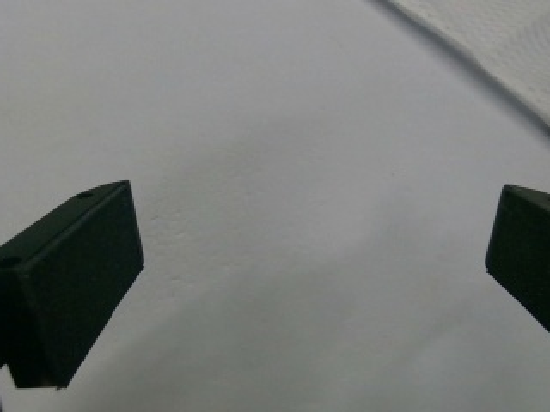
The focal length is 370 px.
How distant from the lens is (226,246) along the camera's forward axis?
0.145 meters

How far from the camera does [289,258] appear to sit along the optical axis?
0.468 ft

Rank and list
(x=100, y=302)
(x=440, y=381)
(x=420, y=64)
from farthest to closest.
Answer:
(x=420, y=64), (x=440, y=381), (x=100, y=302)

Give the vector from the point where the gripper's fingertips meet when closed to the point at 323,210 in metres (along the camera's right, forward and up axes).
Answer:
(0.006, 0.041, 0.000)

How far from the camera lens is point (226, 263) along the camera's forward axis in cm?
14.1

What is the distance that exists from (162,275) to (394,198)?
97 millimetres

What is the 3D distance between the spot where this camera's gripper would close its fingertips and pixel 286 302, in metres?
0.042

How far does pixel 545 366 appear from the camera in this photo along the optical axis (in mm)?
124

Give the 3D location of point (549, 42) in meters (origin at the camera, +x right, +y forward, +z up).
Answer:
(0.153, 0.201, 0.092)

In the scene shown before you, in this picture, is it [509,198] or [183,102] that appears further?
[183,102]

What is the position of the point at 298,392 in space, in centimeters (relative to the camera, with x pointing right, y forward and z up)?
(0.8, 12.1, -6.1)

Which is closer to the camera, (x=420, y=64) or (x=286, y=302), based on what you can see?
(x=286, y=302)

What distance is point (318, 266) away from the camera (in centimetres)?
14.1

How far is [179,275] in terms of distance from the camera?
139 mm

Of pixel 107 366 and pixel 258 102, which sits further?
pixel 258 102

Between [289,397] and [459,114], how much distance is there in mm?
147

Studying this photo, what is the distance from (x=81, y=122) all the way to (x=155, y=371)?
0.116 metres

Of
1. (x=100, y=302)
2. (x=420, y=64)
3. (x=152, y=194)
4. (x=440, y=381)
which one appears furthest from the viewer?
(x=420, y=64)

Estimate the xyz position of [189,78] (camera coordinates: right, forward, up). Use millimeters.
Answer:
(-42, 188, 64)

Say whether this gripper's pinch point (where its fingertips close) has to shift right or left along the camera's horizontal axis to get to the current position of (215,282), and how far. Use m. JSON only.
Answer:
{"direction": "left", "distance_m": 0.036}

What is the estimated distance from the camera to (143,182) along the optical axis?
0.159 m

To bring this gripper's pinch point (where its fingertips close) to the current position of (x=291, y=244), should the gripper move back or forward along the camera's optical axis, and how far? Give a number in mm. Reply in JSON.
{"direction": "forward", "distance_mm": 34}

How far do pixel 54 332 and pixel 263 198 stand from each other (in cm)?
10.0

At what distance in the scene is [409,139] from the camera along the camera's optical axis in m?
0.169

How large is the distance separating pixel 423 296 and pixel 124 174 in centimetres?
13.0

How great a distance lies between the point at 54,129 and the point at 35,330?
0.451 ft

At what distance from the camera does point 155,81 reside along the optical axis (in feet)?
0.610
